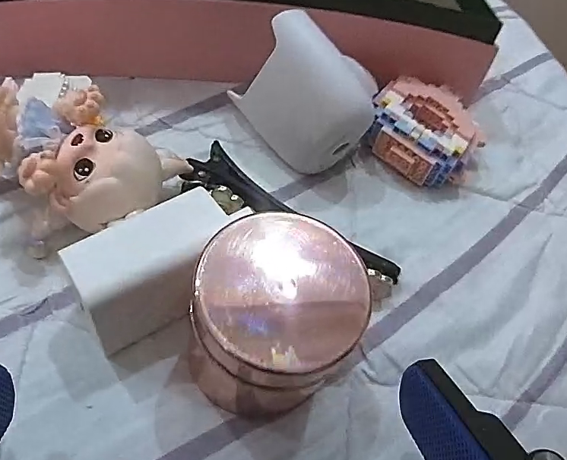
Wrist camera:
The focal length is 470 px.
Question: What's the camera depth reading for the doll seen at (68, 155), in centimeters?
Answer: 14.4 cm.

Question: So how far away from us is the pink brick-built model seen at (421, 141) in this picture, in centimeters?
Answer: 19.3 cm.

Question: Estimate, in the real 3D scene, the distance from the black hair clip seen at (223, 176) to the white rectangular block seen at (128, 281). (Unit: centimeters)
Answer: 7.1 cm.

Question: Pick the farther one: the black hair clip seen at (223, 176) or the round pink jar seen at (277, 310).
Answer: The black hair clip.

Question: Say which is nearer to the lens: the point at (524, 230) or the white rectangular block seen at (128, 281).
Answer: The white rectangular block seen at (128, 281).

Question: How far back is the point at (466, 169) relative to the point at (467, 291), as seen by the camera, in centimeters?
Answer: 3.9 cm.

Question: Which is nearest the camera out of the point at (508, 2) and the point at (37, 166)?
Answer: The point at (37, 166).

